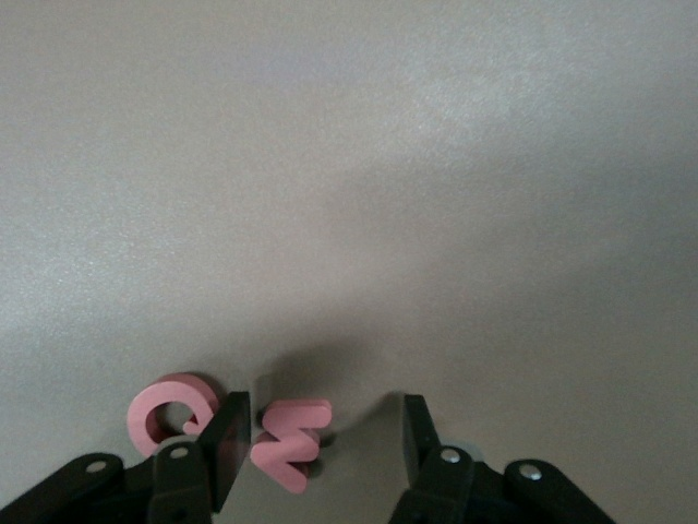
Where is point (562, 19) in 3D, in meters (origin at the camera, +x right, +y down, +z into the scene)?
(0.075, -0.089, 0.150)

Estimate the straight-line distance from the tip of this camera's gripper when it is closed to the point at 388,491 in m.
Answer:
0.037

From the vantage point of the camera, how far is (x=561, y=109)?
0.504ft

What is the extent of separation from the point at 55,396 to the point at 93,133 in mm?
99

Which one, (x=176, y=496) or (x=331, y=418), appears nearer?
(x=176, y=496)

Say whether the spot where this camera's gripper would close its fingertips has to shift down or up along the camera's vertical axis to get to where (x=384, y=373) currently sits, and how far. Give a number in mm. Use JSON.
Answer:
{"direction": "up", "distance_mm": 21}

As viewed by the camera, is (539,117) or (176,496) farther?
(539,117)

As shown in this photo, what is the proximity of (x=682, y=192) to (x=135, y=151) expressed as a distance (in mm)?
203

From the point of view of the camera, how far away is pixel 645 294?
0.533 ft

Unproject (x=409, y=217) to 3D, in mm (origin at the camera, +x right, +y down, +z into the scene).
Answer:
(21, -18, 156)

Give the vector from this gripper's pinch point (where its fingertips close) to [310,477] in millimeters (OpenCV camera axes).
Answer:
(-6, 21, 2)

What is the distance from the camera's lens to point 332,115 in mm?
151

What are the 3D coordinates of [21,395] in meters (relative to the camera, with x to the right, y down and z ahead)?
(-0.125, 0.049, 0.158)

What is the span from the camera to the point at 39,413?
0.159m

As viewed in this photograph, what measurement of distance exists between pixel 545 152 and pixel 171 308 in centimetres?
15.0

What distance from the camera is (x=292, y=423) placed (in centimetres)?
15.6

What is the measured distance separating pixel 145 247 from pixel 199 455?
0.078 m

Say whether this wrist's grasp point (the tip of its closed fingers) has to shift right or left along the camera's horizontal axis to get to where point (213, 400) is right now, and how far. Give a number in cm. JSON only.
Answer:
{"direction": "left", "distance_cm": 4.1}

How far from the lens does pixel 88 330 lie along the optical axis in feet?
0.513

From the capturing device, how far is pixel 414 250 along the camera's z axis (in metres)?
0.157

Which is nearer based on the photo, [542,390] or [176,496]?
[176,496]

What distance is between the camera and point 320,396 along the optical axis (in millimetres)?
162

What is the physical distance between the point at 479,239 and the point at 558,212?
0.104 ft

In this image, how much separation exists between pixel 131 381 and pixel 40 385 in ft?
0.111

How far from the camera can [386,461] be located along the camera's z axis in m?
0.166
